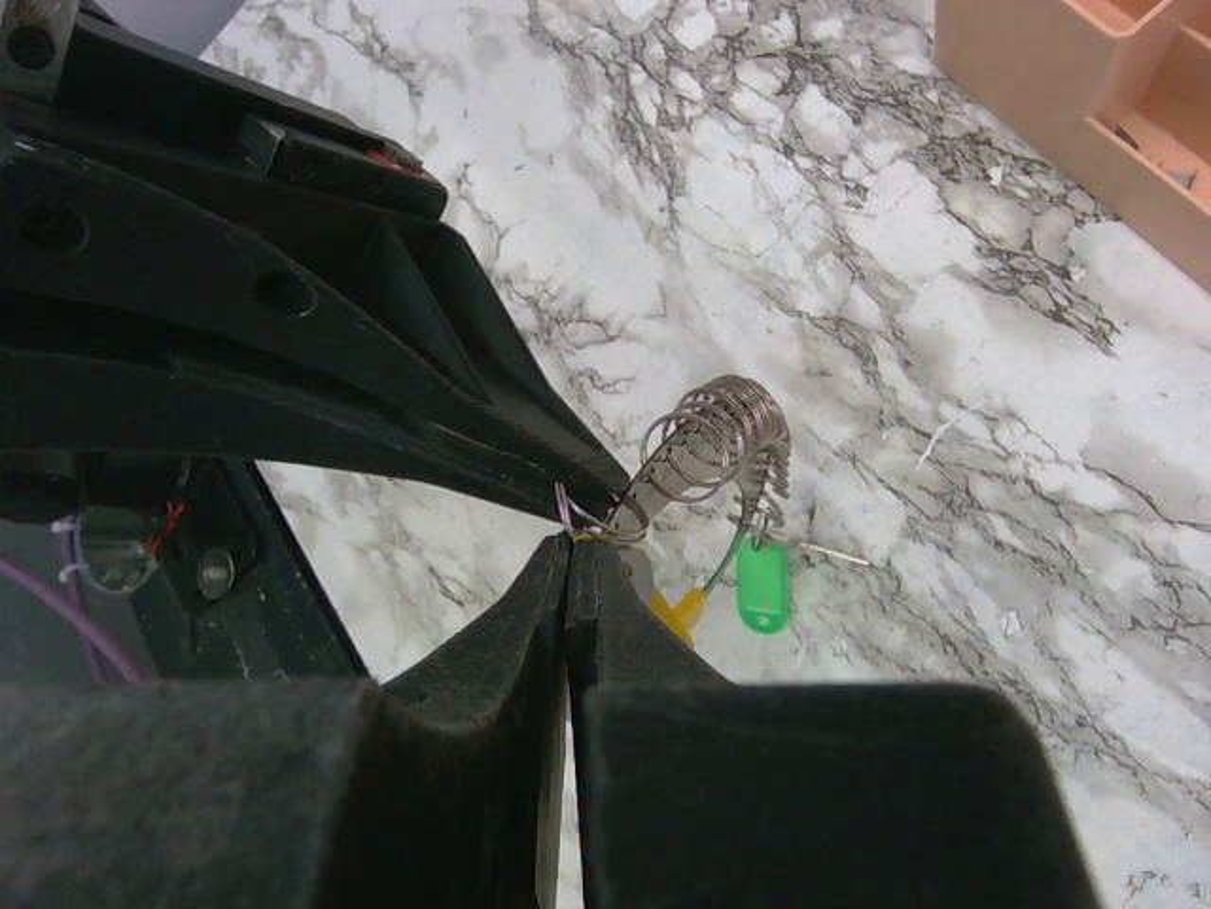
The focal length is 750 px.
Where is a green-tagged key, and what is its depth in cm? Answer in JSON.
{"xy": [763, 586], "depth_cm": 32.2}
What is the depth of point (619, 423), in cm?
37.5
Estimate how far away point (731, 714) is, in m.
0.03
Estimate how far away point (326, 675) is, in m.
0.42
